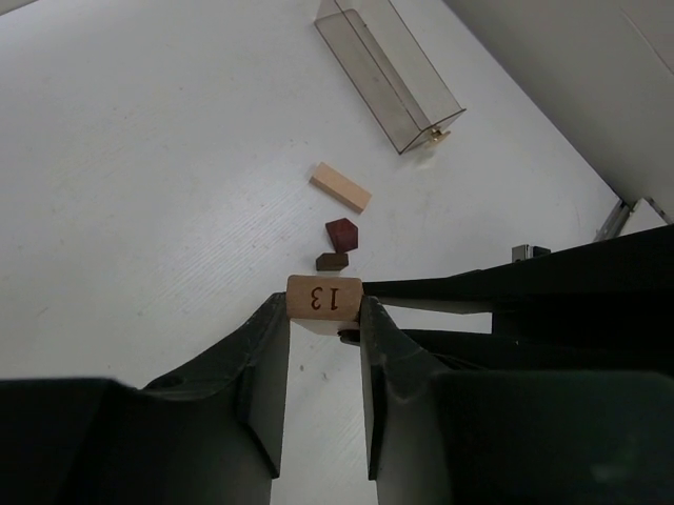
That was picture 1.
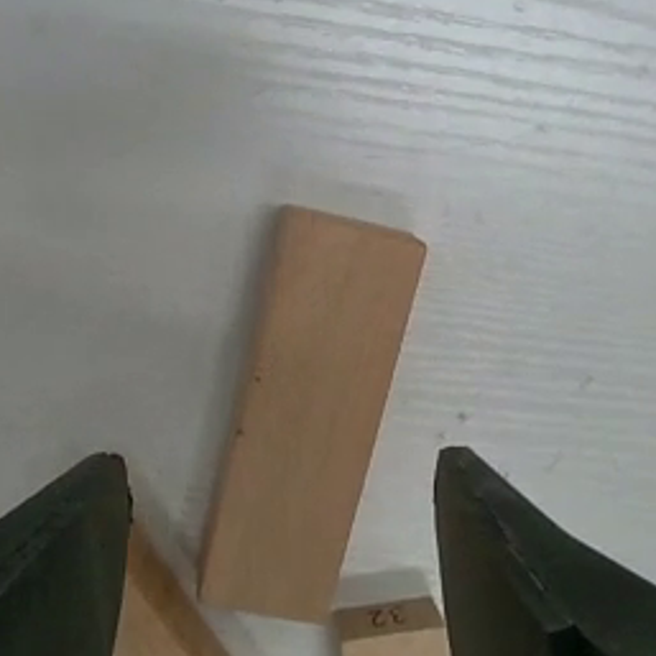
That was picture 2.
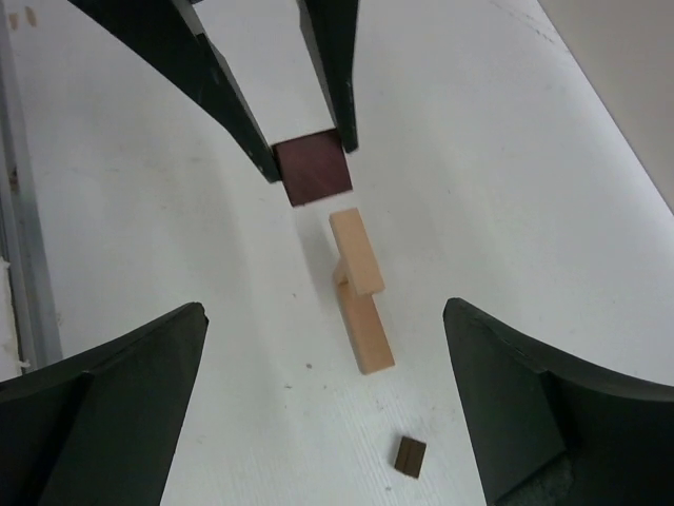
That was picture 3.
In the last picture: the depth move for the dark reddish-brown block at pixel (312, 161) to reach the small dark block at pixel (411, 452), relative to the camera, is farther
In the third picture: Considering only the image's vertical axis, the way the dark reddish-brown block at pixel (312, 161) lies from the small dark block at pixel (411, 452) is up.
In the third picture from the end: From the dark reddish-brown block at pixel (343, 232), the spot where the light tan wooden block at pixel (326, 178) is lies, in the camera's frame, 1.9 cm to the left, 6.5 cm up and 1.5 cm forward.
